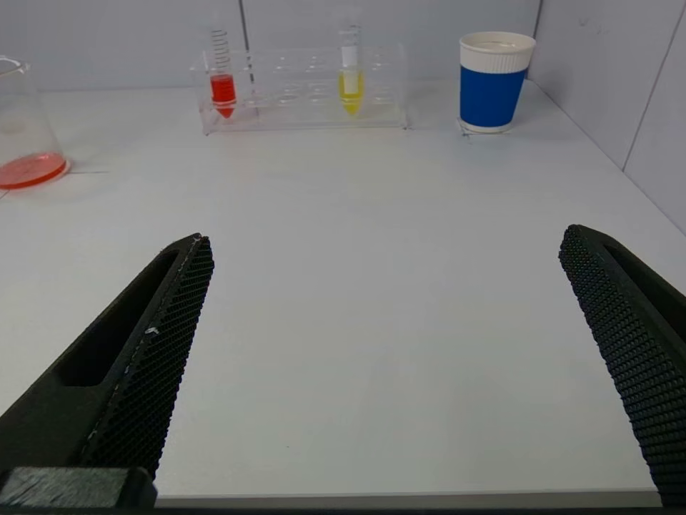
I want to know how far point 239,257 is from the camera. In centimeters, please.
Roughly 35.7 cm from the viewpoint.

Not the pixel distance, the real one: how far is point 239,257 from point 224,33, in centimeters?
About 27.8 cm apart.

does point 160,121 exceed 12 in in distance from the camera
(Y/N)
Y

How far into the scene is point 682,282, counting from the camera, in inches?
Point 682,282 sits about 12.6 in away.

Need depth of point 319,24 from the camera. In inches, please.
Depth: 25.0 in.

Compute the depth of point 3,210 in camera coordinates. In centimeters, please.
The depth is 42.7 cm.

